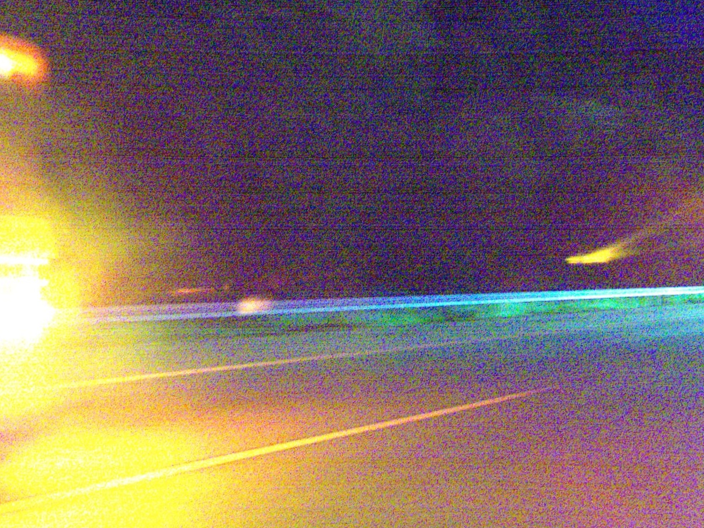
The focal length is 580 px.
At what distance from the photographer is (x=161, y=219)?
50.2ft

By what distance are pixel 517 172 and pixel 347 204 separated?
7950 millimetres

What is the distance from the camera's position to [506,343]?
11290 millimetres

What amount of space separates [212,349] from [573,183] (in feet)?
89.8

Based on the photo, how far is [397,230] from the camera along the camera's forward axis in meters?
21.2

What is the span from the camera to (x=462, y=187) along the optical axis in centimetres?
2443

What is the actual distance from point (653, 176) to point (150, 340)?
43128mm

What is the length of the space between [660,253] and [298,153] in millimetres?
21959

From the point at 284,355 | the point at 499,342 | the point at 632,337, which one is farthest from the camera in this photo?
the point at 632,337

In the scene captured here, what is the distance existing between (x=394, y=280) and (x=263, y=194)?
16.6 feet

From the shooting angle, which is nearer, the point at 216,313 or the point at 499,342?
the point at 499,342

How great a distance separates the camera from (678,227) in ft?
108

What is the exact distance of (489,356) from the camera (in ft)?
31.7

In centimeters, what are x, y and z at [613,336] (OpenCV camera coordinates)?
(579, 154, 1252)

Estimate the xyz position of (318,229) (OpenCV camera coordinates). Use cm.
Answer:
(-99, -100, 1723)

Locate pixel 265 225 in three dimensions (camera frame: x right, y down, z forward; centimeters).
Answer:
(-241, -104, 1633)

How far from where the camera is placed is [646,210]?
122 feet

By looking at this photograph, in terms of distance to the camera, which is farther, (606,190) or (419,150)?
(606,190)

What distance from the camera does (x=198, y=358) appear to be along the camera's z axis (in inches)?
382

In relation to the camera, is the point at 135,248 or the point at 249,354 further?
the point at 135,248

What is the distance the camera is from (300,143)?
76.7ft

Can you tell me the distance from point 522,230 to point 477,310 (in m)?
9.14

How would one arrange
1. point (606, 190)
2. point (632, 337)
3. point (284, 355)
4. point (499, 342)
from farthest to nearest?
point (606, 190), point (632, 337), point (499, 342), point (284, 355)
